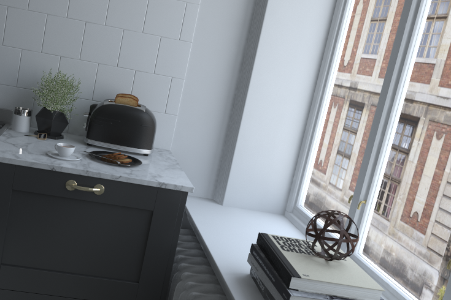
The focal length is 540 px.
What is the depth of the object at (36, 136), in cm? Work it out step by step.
Opposite edges: (23, 135), (47, 136)
True size ≈ 9.6 cm
Apparent size = √((47 - 23)² + (136 - 135)²) = 24 px
Depth = focal length · true size / apparent size = 540 · 9.6 / 24 = 216.0 cm
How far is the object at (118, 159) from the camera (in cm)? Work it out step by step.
Opposite edges: (88, 152), (141, 164)
True size ≈ 20.8 cm
Apparent size = √((141 - 88)² + (164 - 152)²) = 54 px
Depth = focal length · true size / apparent size = 540 · 20.8 / 54 = 208.0 cm
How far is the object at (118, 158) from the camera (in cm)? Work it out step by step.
Opposite edges: (99, 155), (131, 161)
True size ≈ 12.4 cm
Apparent size = √((131 - 99)² + (161 - 155)²) = 33 px
Depth = focal length · true size / apparent size = 540 · 12.4 / 33 = 202.9 cm
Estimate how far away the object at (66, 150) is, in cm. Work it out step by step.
Opposite edges: (55, 147), (75, 147)
True size ≈ 7.3 cm
Apparent size = 75 - 55 = 20 px
Depth = focal length · true size / apparent size = 540 · 7.3 / 20 = 197.1 cm
